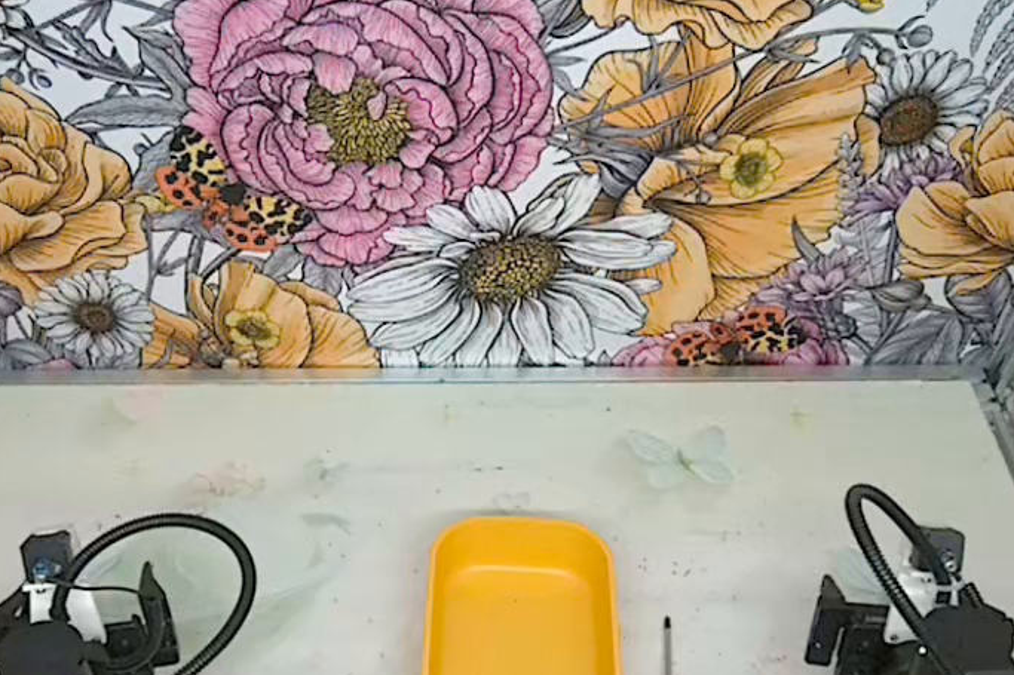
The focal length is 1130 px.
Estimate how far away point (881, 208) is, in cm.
112.0
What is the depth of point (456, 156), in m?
1.072
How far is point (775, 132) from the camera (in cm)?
105.6
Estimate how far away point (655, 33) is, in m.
0.980
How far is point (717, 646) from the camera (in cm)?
103.1
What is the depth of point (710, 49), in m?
0.994
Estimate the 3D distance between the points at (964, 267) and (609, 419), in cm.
39.9
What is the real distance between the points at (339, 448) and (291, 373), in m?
0.146
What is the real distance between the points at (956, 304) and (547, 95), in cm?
53.0
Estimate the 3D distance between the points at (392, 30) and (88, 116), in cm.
29.4
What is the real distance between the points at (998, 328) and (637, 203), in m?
0.455
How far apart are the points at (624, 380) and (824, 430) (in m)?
0.222
